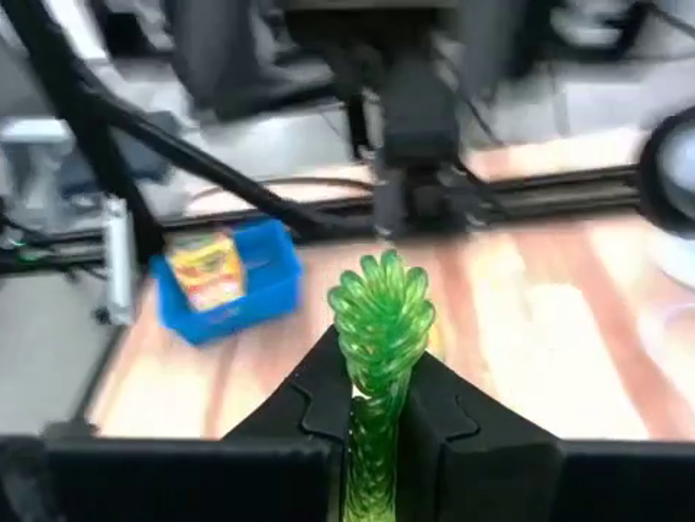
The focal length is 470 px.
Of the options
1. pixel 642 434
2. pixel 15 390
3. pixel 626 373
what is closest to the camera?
pixel 642 434

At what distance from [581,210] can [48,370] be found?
173.2 centimetres

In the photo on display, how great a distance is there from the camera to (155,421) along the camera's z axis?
0.441 metres

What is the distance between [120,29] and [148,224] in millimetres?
461

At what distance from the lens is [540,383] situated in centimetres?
41.9

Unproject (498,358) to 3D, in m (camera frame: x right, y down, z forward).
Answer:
(0.138, 0.090, 0.443)

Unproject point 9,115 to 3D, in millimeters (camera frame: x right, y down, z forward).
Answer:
(-1110, -478, 1468)

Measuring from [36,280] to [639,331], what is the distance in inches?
88.33

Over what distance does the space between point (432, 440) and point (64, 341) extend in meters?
1.964

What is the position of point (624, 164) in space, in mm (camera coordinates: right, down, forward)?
(343, -119, 606)

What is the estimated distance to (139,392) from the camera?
0.469m

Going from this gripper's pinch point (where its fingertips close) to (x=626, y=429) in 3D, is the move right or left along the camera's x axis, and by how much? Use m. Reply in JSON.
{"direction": "right", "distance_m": 0.214}

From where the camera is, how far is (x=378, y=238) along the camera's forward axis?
0.590 metres

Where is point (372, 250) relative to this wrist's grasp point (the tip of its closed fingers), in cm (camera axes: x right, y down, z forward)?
(2.6, -3.2, 46.8)

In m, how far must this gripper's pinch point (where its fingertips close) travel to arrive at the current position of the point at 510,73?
0.091

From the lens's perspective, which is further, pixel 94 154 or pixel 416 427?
pixel 94 154

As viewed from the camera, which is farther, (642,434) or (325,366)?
(642,434)

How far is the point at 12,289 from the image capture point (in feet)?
6.439

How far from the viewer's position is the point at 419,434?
0.224 feet

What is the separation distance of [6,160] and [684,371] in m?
1.673

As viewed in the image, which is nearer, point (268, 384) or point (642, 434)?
point (642, 434)

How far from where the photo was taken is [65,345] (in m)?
1.666

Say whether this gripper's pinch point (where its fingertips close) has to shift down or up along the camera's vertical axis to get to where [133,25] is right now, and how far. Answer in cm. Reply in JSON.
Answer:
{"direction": "up", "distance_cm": 10.2}

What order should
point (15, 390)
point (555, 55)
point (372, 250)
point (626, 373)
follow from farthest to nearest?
point (15, 390) → point (372, 250) → point (626, 373) → point (555, 55)

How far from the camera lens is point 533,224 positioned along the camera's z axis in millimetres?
572

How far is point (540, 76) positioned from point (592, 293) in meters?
0.389

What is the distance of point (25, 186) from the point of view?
141.1 cm
